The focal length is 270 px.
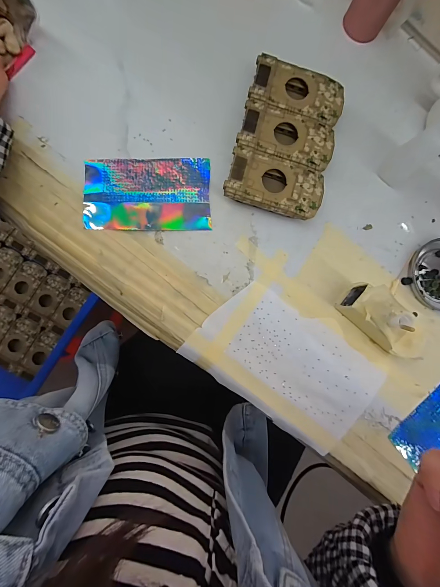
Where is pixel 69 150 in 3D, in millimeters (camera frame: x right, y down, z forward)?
(-152, -144, 269)

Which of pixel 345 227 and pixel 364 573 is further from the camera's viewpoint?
pixel 345 227

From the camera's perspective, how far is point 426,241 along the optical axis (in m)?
0.294

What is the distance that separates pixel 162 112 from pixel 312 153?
0.533 feet

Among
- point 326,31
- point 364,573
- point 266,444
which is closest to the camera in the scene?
point 364,573

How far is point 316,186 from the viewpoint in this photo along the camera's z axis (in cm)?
26.9

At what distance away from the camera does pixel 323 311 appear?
11.06 inches

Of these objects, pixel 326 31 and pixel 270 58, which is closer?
pixel 270 58

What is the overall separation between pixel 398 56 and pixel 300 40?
12.2 centimetres

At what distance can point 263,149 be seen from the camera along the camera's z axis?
0.263m

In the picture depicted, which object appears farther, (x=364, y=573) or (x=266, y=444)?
(x=266, y=444)

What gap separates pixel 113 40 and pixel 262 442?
1.837ft

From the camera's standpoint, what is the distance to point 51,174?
261 millimetres

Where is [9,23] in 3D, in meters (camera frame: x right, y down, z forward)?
(-0.208, -0.267, 0.263)

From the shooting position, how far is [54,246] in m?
0.261

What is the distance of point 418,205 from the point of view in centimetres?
30.3

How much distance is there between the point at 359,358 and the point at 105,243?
0.285 meters

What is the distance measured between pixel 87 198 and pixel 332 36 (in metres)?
0.335

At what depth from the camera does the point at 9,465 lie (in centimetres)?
15.1

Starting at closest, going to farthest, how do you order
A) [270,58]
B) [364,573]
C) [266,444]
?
[364,573], [270,58], [266,444]

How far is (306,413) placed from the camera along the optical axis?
27.1 centimetres

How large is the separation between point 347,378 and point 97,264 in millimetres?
278

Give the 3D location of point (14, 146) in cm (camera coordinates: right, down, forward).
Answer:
(-20.0, -14.4, 25.9)
